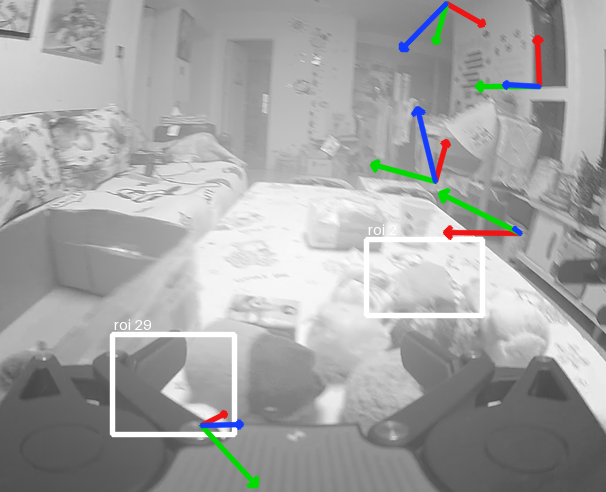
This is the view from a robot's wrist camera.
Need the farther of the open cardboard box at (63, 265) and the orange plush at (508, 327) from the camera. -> the open cardboard box
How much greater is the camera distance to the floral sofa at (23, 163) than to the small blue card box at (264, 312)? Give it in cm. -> 41.8 cm
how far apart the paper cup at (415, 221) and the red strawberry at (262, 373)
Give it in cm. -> 43.4 cm
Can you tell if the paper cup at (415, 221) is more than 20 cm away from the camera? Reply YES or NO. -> YES
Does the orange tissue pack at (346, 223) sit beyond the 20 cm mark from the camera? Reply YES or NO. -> YES
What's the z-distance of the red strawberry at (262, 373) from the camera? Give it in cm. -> 18.0 cm
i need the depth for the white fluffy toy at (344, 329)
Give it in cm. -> 24.0 cm
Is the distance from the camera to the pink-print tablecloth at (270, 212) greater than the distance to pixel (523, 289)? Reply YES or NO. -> YES
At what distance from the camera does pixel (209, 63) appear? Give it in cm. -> 343.9 cm
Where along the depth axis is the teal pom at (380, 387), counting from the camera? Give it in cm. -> 18.5 cm
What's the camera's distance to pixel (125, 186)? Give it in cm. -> 119.7 cm
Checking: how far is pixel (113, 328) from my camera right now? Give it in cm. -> 15.4 cm
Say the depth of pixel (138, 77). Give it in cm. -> 228.7 cm
